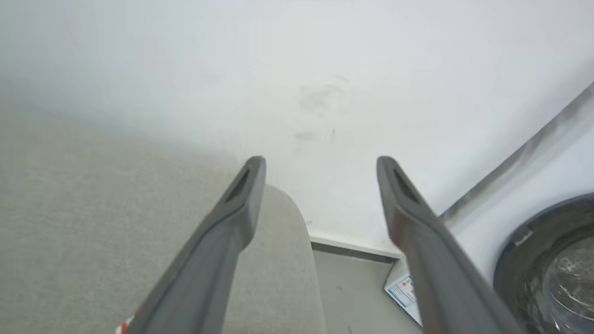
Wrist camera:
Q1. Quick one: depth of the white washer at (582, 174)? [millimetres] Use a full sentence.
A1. From the viewpoint of this photo, the white washer at (582, 174) is 443 millimetres away.

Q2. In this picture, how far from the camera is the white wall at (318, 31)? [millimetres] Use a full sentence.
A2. The white wall at (318, 31) appears at a camera distance of 436 millimetres.

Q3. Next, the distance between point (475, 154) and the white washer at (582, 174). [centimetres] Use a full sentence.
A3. distance from point (475, 154) to the white washer at (582, 174) is roughly 18.4 centimetres

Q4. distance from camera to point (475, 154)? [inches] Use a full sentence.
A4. The distance from the camera to point (475, 154) is 23.1 inches.

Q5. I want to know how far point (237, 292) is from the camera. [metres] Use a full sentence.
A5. Seen from the camera, point (237, 292) lies at a depth of 0.300 metres.

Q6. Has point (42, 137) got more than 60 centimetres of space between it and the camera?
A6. no

